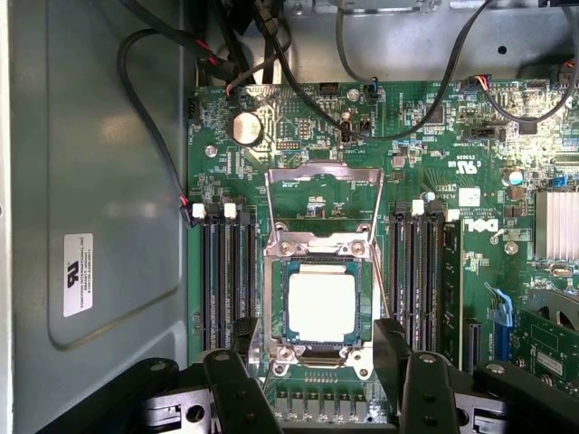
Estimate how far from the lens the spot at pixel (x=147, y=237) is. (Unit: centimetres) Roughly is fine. Around 19 cm.
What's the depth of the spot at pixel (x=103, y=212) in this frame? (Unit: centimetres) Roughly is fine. Estimated at 15 cm.
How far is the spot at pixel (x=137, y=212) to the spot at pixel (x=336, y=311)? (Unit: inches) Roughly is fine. Looks like 5 in.
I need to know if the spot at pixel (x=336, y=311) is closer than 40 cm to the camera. Yes.
